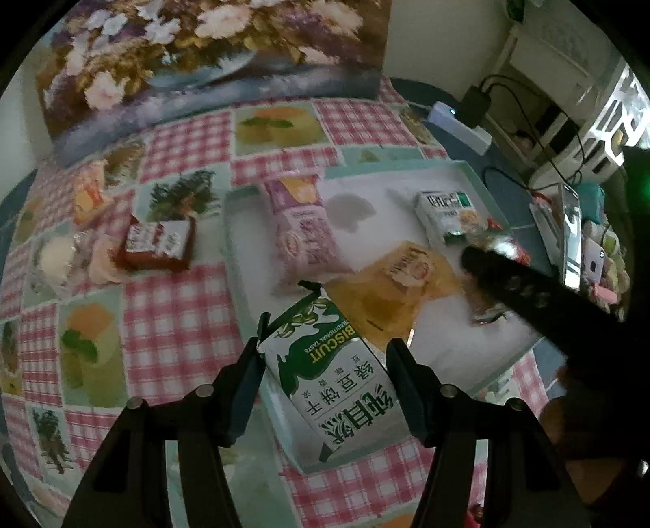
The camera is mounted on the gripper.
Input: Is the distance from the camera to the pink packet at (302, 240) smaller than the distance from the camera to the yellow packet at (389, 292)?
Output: no
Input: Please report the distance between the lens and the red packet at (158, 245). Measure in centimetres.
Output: 18.0 centimetres
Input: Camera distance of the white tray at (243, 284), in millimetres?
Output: 201 millimetres
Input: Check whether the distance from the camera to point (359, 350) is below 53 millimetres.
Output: no
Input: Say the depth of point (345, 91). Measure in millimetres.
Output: 318 millimetres
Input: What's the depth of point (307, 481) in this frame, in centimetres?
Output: 14.9 centimetres
